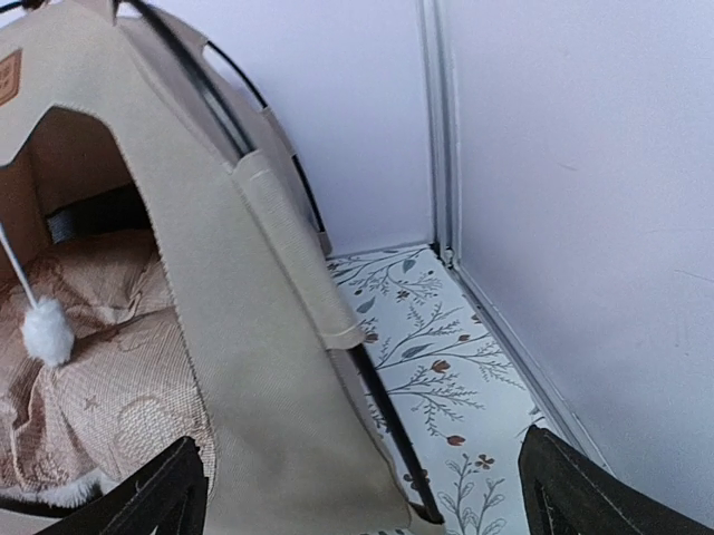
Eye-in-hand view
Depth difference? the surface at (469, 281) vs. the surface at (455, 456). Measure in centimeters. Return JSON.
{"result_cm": 25.9}

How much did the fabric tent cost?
I can't tell from the photo.

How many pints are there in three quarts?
Six pints.

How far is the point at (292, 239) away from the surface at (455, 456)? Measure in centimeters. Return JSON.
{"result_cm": 18.9}

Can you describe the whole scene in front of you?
On the left is a beige fabric tent held up by dark poles, with a pinkish patterned cushion inside and a fluffy white pom-pom hanging at its opening. It stands on a white surface printed with branches, leaves and small flowers. Plain pale walls meet in a corner behind it, and my dark gripper fingers show at the bottom of the view.

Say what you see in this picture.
A beige fabric tent with dark poles and a pinkish cushion inside stands on a floral-patterned surface beside plain pale walls.

